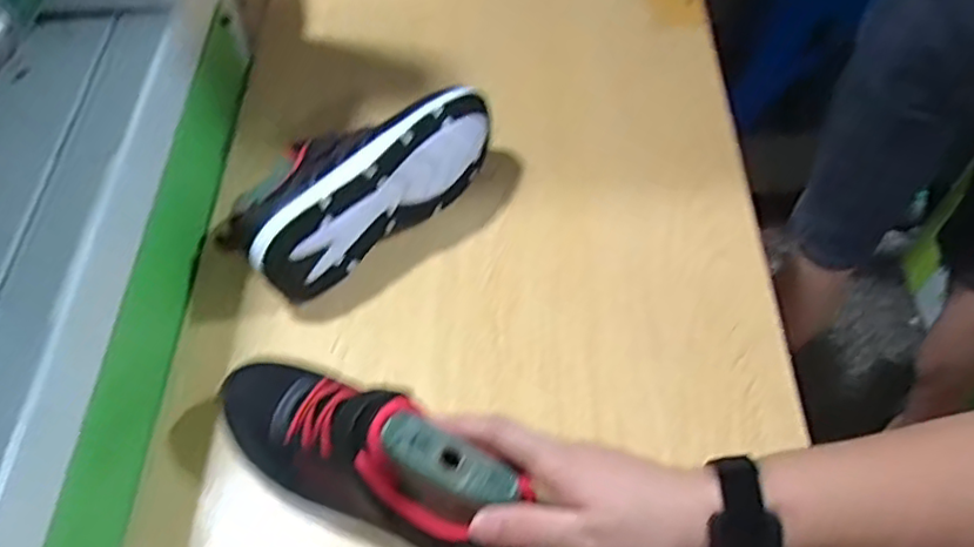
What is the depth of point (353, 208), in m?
0.542
